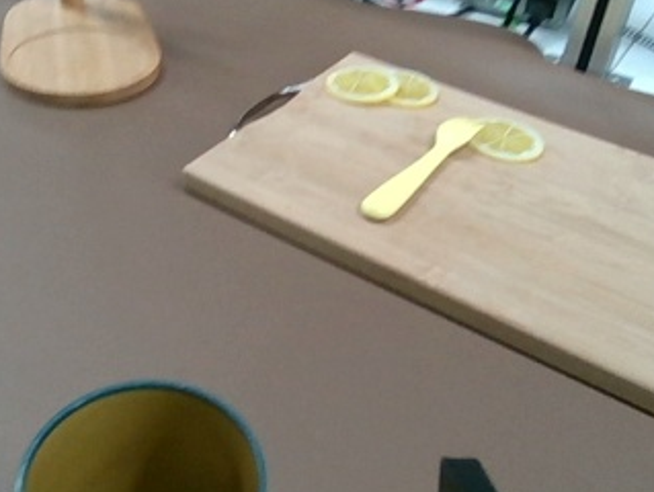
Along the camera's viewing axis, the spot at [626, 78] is 74 cm out.
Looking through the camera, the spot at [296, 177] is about 54 cm away.
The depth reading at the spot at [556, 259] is 51 cm.
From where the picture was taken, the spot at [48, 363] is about 41 cm away.
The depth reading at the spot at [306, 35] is 76 cm.
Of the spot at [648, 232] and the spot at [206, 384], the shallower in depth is the spot at [206, 384].
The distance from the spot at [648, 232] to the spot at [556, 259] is 8 cm.
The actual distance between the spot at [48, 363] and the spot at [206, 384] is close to 8 cm.
